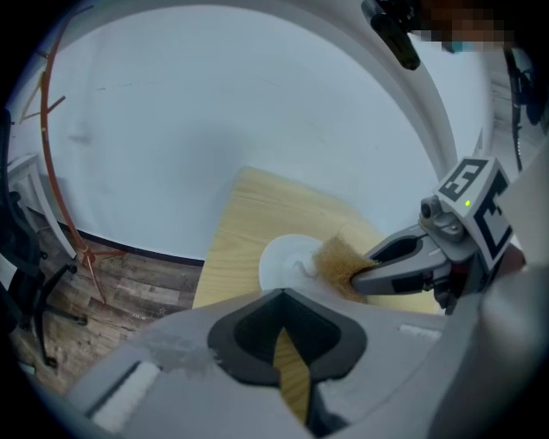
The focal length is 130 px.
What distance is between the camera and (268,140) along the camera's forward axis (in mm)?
428

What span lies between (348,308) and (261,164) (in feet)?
1.643

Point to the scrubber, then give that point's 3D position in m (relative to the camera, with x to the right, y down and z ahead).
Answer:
(334, 256), at (0.073, 0.045, 0.146)

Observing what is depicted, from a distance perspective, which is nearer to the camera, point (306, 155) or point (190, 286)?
point (306, 155)

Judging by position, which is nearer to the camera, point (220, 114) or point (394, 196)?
point (220, 114)

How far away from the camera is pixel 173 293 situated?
60.0cm

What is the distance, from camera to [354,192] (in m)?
0.627

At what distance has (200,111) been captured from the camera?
326mm

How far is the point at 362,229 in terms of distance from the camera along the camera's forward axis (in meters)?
0.396

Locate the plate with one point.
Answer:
(284, 256)

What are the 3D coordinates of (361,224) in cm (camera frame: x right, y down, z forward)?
(32.3, 1.9, 43.2)

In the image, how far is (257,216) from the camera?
22.9cm

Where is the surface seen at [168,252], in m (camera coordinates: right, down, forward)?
(-0.653, 0.201, 0.668)

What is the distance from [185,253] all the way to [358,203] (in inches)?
41.81

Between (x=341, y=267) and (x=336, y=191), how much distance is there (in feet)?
1.831

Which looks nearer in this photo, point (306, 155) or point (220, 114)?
point (220, 114)

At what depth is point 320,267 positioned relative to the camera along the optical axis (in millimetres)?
151

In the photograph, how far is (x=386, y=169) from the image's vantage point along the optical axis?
0.570 m

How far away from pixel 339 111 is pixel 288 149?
25.8 centimetres
